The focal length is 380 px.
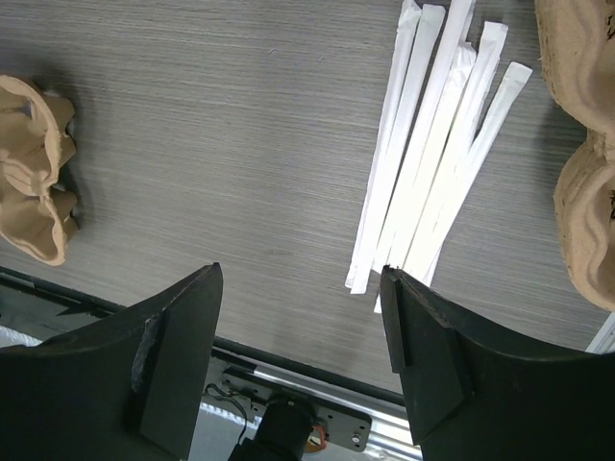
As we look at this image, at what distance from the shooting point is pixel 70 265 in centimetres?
49.4

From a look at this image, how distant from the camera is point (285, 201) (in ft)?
1.121

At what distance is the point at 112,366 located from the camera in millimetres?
68

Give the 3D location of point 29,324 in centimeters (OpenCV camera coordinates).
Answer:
(-45.2, 15.2, 60.1)

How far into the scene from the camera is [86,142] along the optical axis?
15.02 inches

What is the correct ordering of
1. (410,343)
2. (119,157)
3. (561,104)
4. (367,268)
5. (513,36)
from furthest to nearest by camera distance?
1. (119,157)
2. (367,268)
3. (513,36)
4. (561,104)
5. (410,343)

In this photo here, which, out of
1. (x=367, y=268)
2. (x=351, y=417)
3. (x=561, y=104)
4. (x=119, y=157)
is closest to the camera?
(x=561, y=104)

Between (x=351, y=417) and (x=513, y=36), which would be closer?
(x=513, y=36)

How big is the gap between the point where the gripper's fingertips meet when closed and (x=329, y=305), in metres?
0.245

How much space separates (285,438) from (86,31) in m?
0.453

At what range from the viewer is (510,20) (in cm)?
22.7

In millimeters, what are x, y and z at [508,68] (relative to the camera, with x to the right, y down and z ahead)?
(127, -103, 238)

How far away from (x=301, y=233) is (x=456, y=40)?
199 millimetres

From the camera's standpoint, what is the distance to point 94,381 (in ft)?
0.204

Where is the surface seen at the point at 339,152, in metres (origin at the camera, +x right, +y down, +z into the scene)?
(0.025, -0.063, 0.303)

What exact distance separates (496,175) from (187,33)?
26.0cm

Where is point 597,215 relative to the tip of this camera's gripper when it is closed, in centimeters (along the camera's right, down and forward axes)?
(15.8, -2.6, 5.1)

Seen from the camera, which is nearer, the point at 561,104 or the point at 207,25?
the point at 561,104

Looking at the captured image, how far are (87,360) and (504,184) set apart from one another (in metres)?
0.286

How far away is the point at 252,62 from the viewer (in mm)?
290

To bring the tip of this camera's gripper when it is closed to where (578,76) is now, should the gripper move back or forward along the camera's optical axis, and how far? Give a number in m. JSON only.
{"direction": "forward", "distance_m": 0.022}

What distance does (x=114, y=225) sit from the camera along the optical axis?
428 mm

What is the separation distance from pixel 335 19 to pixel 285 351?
34.4 cm

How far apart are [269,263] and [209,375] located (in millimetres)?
227

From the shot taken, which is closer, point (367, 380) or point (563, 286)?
point (563, 286)

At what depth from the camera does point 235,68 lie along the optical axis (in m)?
0.296

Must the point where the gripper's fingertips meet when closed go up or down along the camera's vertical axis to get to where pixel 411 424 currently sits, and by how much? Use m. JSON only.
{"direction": "down", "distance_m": 0.042}
